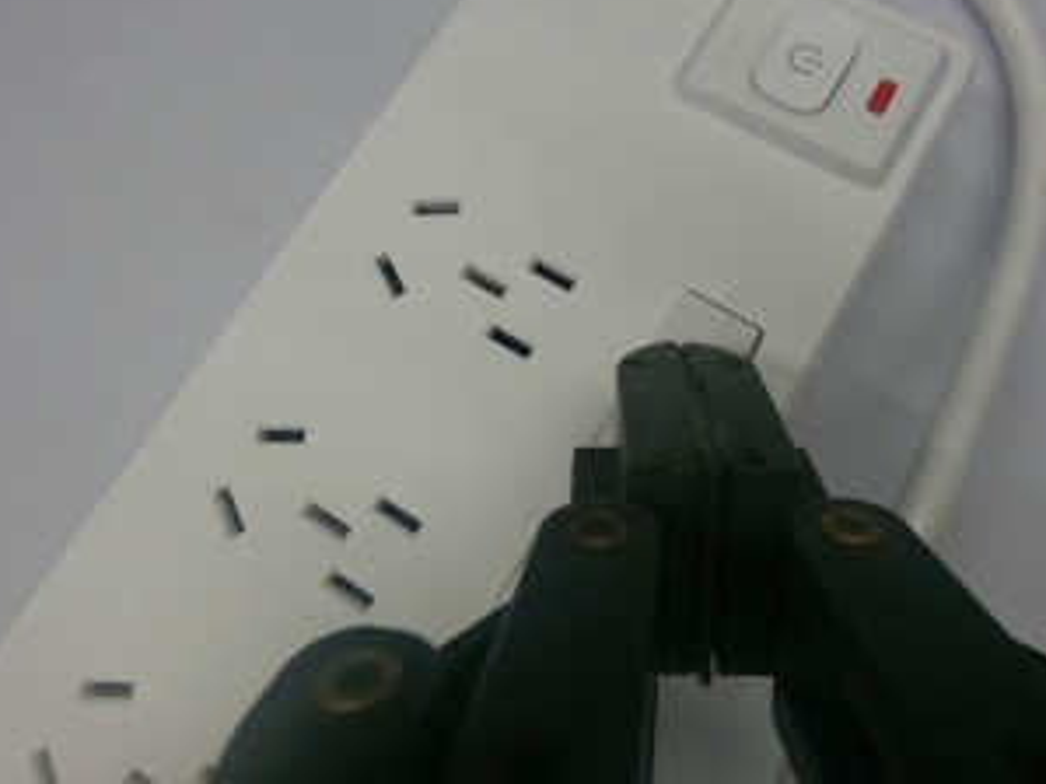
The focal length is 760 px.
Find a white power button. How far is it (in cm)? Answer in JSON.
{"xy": [816, 43], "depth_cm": 12.4}
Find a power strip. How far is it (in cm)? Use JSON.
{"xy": [624, 180], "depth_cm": 12.3}
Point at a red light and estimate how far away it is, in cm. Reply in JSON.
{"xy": [886, 85], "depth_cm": 12.1}
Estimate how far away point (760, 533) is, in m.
0.075
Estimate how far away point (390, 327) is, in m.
0.121
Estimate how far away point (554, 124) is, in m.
0.127
